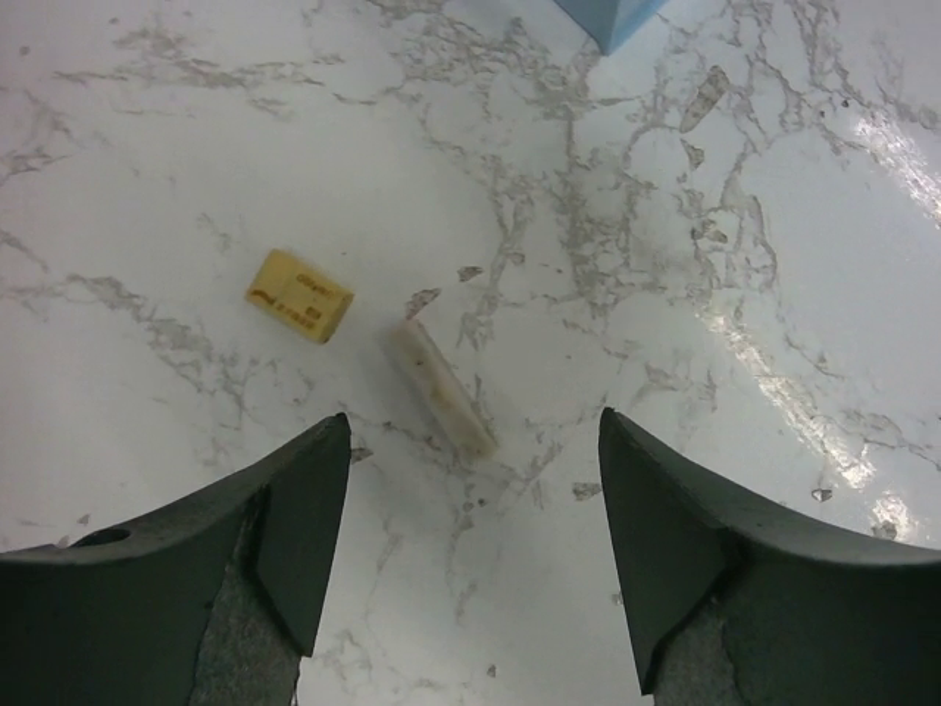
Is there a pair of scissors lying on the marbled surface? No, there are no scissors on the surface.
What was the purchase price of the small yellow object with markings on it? The photo does not show what the yellow object cost, so its price cannot be determined.
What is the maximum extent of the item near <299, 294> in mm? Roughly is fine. 34 millimeters
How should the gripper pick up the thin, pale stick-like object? Grasp gently across its narrow width.
